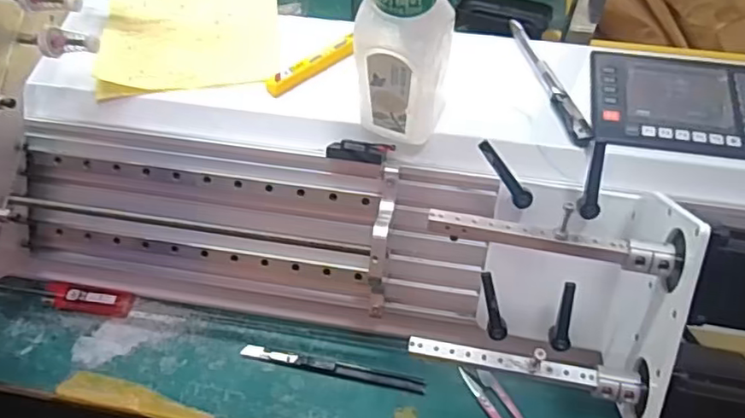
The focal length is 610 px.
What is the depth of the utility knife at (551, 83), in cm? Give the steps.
Edge pixels: (514, 19), (587, 147)
Physical span parallel to the image plane ≈ 11.6 cm
Span in pixels = sqrt((587 - 514)^2 + (147 - 19)^2) = 147 px
Distance = focal length * physical span / span in pixels = 610 * 11.6 / 147 = 48.1 cm
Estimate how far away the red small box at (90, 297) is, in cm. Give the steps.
Edge pixels: (45, 290), (133, 302)
Physical span parallel to the image plane ≈ 7.9 cm
Span in pixels = sqrt((133 - 45)^2 + (302 - 290)^2) = 89 px
Distance = focal length * physical span / span in pixels = 610 * 7.9 / 89 = 54.1 cm
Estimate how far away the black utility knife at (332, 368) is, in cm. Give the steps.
Edge pixels: (241, 350), (425, 387)
Physical span parallel to the image plane ≈ 15.5 cm
Span in pixels = sqrt((425 - 241)^2 + (387 - 350)^2) = 188 px
Distance = focal length * physical span / span in pixels = 610 * 15.5 / 188 = 50.3 cm
